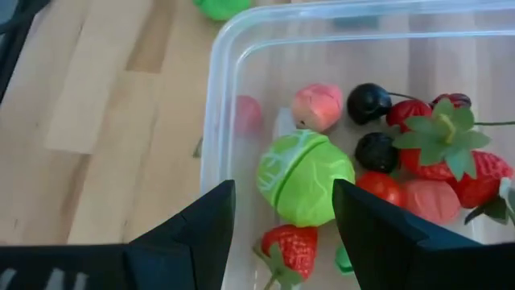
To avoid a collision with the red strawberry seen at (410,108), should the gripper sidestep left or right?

left

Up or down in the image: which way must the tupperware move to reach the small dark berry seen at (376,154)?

down

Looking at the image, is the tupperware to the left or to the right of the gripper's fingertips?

right

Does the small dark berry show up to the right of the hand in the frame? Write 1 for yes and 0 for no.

1

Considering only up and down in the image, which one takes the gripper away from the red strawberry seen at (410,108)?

down

